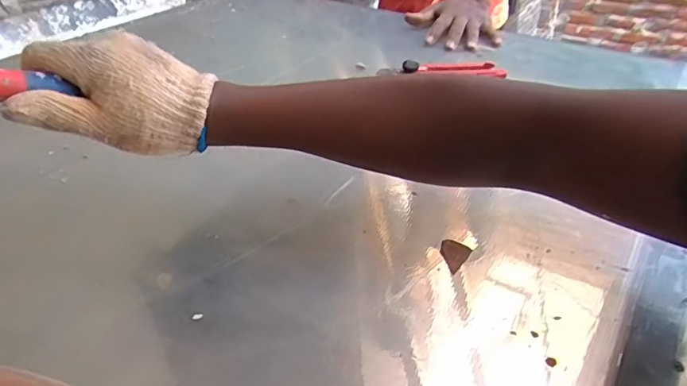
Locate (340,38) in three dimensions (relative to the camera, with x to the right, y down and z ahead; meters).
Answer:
(-0.005, -0.270, 0.883)

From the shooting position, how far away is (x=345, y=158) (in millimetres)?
412

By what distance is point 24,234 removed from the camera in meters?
0.42

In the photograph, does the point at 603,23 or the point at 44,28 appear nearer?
the point at 44,28

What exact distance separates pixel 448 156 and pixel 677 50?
8.251ft

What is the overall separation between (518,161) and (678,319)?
0.486ft

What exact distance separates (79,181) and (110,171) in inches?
1.19

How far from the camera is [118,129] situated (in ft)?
1.16

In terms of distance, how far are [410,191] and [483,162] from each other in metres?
0.09

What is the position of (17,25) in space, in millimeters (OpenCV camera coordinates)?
(-475, -245, 736)

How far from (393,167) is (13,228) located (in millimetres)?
324

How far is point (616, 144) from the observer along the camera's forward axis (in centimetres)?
33.1

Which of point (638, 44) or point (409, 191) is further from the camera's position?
point (638, 44)

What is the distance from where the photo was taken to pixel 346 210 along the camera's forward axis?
0.48m

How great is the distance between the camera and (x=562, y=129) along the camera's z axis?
353mm

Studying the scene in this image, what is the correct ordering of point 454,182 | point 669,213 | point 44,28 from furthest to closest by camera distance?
1. point 44,28
2. point 454,182
3. point 669,213

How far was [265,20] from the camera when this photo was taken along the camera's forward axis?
864mm

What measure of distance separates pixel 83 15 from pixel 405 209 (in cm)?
65.8

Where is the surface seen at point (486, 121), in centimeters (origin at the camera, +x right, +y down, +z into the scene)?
(10.4, -5.2, 36.8)

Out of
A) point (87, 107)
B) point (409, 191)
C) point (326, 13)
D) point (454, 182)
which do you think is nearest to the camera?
point (87, 107)

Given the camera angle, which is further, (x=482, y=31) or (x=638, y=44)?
(x=638, y=44)

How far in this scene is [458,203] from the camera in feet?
1.48

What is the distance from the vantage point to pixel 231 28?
32.73 inches
